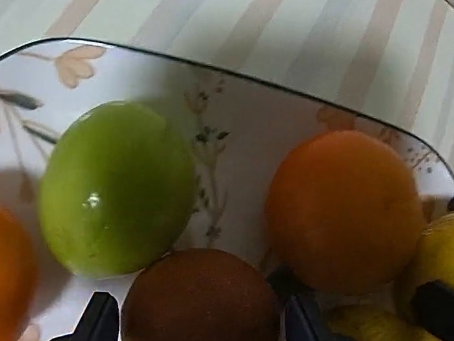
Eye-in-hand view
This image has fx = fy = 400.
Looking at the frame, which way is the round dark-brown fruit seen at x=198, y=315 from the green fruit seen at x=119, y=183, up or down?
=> down
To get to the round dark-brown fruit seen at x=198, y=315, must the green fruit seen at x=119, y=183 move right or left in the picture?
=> right
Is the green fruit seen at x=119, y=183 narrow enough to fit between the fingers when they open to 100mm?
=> Yes.
